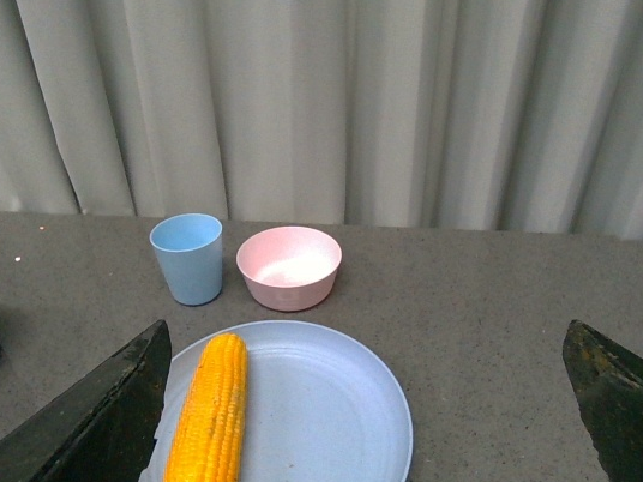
The distance between the lens and the plate at column 330, row 432 is 15.3 inches.
To bring the jaws onto the plate at column 330, row 432 vertically in the wrist view, the gripper should travel 10.7 inches down.
